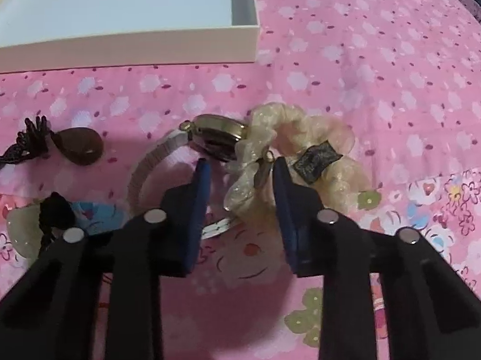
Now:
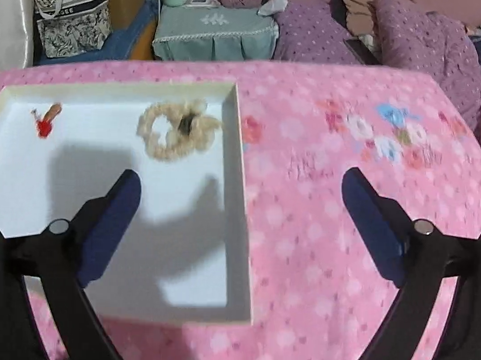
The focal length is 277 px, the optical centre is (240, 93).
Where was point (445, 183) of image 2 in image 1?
[433, 8]
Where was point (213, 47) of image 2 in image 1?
out of view
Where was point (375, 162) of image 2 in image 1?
out of view
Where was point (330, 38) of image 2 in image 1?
out of view
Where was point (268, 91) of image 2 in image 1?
out of view
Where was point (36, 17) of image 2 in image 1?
out of view
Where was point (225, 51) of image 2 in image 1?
out of view
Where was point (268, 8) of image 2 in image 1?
out of view
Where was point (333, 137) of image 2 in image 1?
out of view
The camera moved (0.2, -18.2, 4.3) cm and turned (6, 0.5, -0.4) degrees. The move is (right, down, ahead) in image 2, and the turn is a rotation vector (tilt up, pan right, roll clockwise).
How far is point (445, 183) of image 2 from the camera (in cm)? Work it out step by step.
Match in image 1: (433, 8)
Lens distortion: too large to triangulate
Estimated depth ≈ 24.4 cm
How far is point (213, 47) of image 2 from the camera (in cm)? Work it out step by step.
Match in image 1: out of view, so can't triangulate
Estimated depth ≈ 98.6 cm
